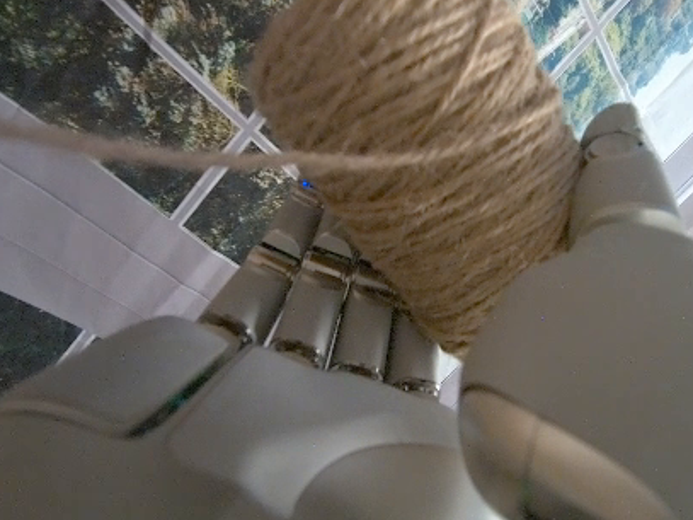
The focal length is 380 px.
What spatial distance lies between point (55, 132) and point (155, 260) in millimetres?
127

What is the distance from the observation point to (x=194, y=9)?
35.5cm

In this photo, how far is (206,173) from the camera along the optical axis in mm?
404

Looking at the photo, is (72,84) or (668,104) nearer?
(72,84)

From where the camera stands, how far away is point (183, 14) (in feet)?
1.165

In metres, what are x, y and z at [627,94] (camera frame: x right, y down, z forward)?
(0.346, -0.188, 0.426)

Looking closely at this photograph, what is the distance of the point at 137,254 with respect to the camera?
16.87 inches

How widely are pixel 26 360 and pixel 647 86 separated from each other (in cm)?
76.6

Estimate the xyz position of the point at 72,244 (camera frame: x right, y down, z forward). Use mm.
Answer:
(-262, -12, 419)

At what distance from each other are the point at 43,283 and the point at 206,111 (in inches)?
9.08

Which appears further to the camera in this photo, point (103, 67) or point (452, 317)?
point (103, 67)

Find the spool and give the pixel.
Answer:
(424, 132)

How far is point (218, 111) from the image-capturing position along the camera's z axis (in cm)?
38.5

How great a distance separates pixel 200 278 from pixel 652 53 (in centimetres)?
58.0

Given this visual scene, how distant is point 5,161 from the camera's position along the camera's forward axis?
0.386 metres

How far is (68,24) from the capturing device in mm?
354

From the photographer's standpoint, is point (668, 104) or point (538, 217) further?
point (668, 104)

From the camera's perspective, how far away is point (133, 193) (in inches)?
16.00
